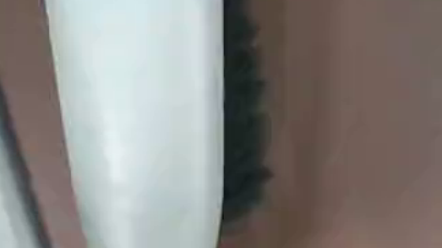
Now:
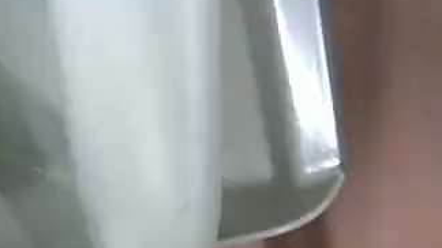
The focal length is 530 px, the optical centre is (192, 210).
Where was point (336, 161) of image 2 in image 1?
out of view
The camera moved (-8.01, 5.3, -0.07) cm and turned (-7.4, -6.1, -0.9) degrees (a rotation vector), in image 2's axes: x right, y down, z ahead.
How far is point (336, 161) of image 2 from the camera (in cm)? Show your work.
Match in image 1: out of view, so can't triangulate
Depth ≈ 20.8 cm
